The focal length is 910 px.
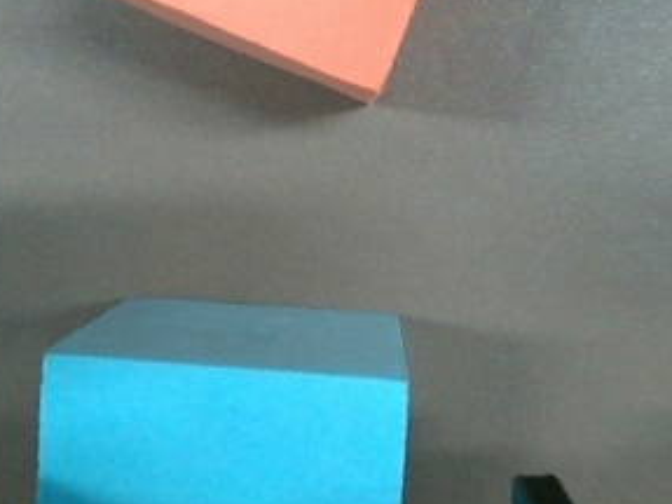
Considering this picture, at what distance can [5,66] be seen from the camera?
0.204 metres

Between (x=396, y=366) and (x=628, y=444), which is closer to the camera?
(x=396, y=366)

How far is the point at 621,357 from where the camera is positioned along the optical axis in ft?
0.681

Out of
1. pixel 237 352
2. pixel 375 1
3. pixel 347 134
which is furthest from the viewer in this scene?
pixel 347 134

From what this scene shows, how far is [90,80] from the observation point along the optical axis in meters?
0.204

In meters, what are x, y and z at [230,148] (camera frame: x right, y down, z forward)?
(-0.024, -0.024, 0.205)

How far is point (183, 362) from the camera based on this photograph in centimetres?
15.1

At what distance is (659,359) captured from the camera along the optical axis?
20.7 cm

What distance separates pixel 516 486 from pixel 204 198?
96mm

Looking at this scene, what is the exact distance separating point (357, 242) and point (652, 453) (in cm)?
8.1

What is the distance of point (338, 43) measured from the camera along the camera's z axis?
14.3cm

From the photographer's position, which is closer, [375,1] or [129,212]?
[375,1]

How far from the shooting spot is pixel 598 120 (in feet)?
0.661

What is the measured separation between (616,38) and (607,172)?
3.0 cm

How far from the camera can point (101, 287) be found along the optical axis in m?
0.210

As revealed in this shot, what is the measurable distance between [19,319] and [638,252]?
0.142 m

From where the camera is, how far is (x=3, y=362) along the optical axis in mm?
213

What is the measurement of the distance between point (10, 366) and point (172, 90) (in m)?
0.075

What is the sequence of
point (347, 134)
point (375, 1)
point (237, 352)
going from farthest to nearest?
point (347, 134) > point (237, 352) > point (375, 1)

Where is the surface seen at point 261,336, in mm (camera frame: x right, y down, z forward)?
(-14, 16, 176)

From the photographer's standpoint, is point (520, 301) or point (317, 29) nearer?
point (317, 29)

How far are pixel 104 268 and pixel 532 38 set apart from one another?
110 millimetres

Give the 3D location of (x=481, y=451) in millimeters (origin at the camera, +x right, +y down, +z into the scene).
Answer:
(33, 44, 211)
